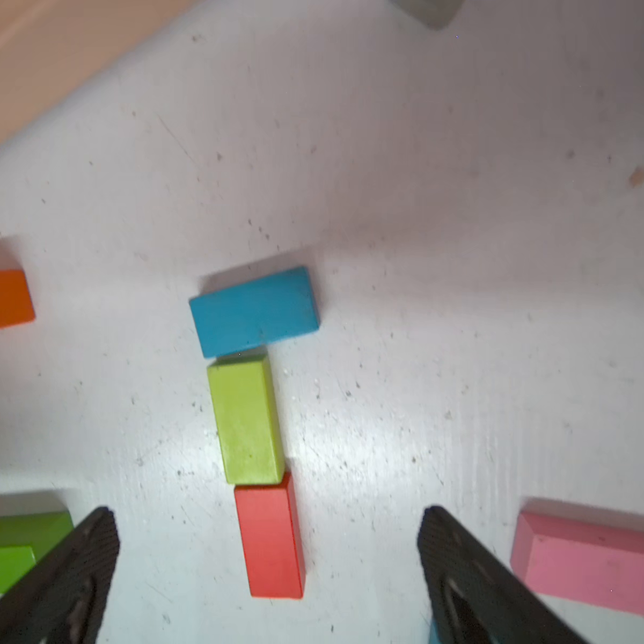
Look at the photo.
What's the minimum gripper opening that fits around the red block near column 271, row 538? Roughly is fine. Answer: 32 mm
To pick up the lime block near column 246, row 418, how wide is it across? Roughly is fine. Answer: 32 mm
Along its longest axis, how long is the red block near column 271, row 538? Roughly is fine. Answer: 62 mm
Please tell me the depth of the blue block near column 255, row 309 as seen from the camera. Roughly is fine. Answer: 172 mm
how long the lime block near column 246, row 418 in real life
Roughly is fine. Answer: 64 mm
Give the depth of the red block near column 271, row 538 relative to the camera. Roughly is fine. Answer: 191 mm
